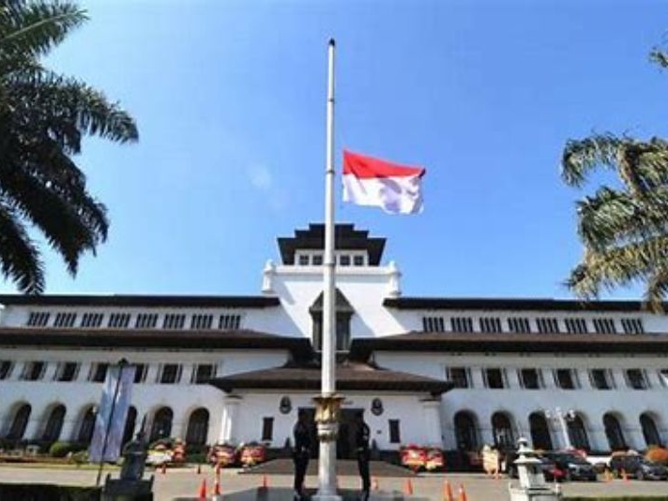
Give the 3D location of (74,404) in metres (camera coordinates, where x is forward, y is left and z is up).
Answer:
(32.28, 19.00, -11.30)

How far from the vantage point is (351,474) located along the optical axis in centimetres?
2381

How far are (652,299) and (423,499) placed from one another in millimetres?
8303

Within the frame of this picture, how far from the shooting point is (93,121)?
43.3 ft

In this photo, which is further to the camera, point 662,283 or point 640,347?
point 640,347

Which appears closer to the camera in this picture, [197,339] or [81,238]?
[81,238]

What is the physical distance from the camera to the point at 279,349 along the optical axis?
113 feet

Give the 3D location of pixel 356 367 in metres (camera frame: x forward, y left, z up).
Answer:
(32.60, -1.64, -8.46)

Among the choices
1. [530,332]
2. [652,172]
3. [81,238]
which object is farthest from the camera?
[530,332]

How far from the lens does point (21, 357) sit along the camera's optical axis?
34.2m

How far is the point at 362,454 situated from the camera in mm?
10925

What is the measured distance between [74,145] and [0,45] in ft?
10.2

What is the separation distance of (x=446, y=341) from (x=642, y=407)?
1438 cm

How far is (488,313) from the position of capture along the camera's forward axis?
128 feet

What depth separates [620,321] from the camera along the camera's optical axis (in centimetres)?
3889

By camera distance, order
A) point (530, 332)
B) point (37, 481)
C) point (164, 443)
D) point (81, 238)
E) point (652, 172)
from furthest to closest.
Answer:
point (530, 332), point (164, 443), point (37, 481), point (81, 238), point (652, 172)

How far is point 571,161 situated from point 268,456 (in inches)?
911

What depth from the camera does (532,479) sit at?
1162 centimetres

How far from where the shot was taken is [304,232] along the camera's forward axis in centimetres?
4649

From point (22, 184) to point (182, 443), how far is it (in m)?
22.3

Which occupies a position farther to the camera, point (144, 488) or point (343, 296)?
point (343, 296)

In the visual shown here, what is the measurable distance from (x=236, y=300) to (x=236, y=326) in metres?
2.27

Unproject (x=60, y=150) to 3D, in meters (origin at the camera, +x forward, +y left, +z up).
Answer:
(13.04, 8.10, 2.95)
